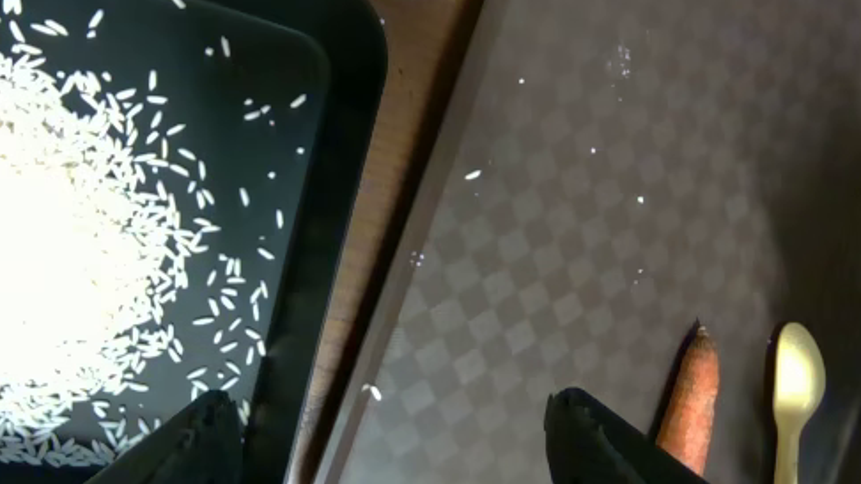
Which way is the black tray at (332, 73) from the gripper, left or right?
Left.
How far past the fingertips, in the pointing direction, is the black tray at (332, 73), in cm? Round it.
14 cm.
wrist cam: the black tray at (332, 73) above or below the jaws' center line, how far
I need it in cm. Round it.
Up 3 cm.
